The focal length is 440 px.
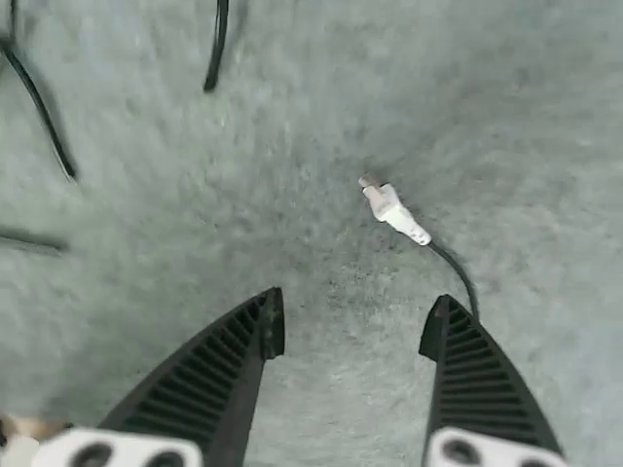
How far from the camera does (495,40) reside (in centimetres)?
24.0

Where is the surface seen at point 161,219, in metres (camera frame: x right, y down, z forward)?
(-0.085, -0.008, 0.235)

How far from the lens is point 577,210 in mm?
274

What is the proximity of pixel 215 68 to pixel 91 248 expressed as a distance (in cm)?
11.4

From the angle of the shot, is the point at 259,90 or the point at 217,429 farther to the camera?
the point at 259,90

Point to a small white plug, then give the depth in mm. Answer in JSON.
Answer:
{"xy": [395, 213], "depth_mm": 238}

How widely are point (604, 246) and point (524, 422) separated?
0.821 feet

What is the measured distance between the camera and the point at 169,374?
9.1cm

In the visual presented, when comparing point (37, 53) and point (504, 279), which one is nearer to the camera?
point (37, 53)

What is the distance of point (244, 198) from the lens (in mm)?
239

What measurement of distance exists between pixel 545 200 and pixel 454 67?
10.0 cm

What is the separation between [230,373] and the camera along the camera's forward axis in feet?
0.32

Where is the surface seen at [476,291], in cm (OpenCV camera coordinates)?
(9.8, 3.6, 27.7)

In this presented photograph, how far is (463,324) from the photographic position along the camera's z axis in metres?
0.11

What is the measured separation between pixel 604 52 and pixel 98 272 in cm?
30.9

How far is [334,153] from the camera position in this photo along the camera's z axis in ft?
0.79

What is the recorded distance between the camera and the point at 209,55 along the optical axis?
0.720 ft

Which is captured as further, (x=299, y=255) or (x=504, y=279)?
(x=504, y=279)
